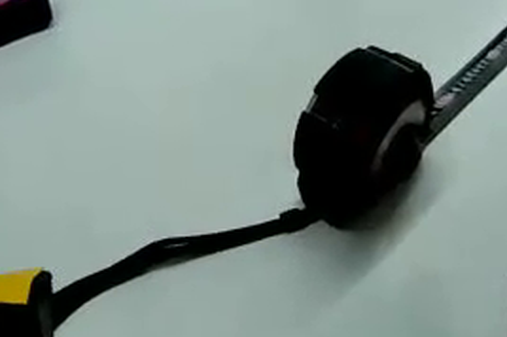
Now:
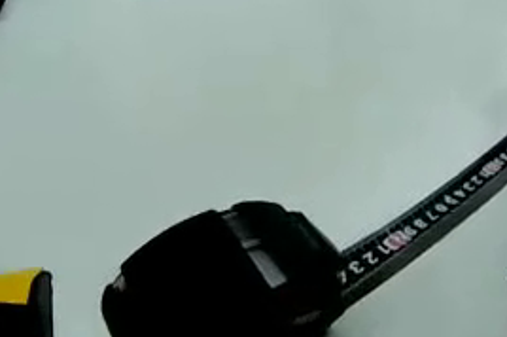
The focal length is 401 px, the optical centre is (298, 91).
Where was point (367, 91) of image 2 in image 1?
[387, 24]
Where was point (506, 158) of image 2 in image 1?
[501, 48]
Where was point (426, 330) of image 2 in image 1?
[481, 156]
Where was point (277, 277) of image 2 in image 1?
[407, 67]
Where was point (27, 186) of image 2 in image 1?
[153, 124]
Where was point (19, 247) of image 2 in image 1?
[166, 164]
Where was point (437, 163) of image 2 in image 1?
[452, 60]
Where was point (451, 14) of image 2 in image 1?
out of view
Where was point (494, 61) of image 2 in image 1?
out of view
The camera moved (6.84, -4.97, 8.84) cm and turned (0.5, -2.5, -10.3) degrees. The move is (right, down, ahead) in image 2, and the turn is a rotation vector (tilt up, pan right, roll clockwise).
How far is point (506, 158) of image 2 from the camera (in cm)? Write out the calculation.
In image 1: (501, 48)
Lens distortion: too large to triangulate
Depth by eye ≈ 25.9 cm
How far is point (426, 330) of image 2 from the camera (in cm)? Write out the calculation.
In image 1: (481, 156)
Lens distortion: too large to triangulate
Depth by eye ≈ 17.4 cm
